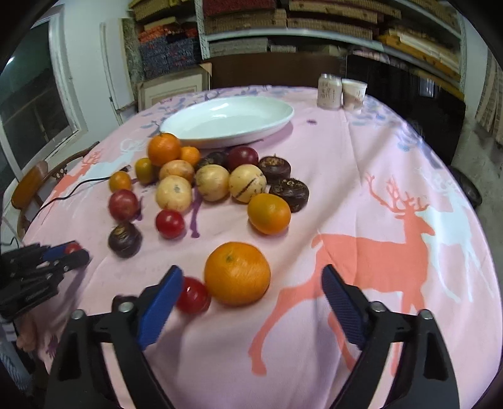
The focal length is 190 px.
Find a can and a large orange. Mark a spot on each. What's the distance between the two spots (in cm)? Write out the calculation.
Can: at (328, 91), depth ≈ 39.0 cm
Large orange: at (237, 273), depth ≈ 11.7 cm
Gap across the image ≈ 40.3 cm
Depth gap = 39.0 − 11.7 = 27.3 cm
Total distance = √(gap across the image² + depth gap²) = √(40.3² + 27.3²) = 48.7 cm
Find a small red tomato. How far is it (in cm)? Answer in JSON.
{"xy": [192, 296], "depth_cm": 12.4}
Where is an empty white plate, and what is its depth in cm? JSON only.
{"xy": [226, 121], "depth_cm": 36.7}
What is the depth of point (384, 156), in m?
0.239
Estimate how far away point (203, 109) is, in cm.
40.4
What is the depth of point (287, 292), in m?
0.128
